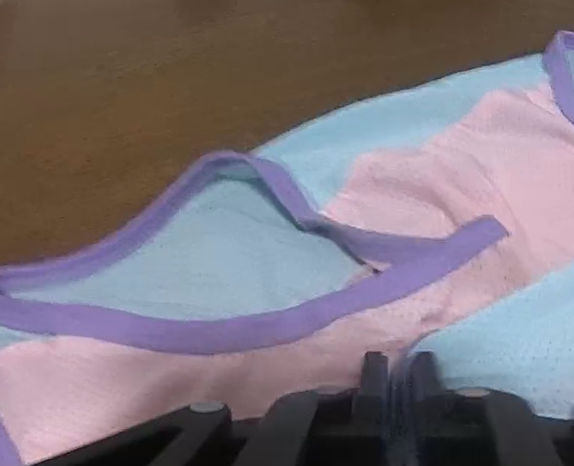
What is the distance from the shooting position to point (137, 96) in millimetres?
311

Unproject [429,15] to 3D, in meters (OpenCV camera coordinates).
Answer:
(0.089, -0.143, 0.344)

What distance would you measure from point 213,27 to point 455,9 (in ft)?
0.536

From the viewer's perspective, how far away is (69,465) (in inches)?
3.00

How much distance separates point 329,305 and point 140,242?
0.270 ft

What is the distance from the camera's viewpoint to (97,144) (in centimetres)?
28.2

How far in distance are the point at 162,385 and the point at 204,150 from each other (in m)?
0.125

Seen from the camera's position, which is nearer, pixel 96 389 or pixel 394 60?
pixel 96 389

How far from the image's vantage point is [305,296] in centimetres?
19.2

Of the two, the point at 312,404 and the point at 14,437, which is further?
the point at 14,437

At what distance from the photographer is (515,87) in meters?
0.266

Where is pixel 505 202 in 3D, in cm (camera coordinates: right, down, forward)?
(8.5, -1.2, 20.9)

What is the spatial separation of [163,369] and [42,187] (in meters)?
0.135

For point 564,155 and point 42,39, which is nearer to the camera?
point 564,155

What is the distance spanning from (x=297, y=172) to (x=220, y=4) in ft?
0.733

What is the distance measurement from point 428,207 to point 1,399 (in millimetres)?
171

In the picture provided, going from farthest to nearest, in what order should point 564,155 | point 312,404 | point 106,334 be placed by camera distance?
point 564,155 > point 106,334 > point 312,404

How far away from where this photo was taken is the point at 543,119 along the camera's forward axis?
24.2 cm

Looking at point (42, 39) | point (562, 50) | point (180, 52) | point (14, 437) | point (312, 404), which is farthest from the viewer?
point (42, 39)

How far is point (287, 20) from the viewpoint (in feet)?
1.169

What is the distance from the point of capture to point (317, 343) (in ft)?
0.577

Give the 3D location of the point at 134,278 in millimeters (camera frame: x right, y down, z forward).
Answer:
(-58, 17, 208)

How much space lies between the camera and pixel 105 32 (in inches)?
15.15
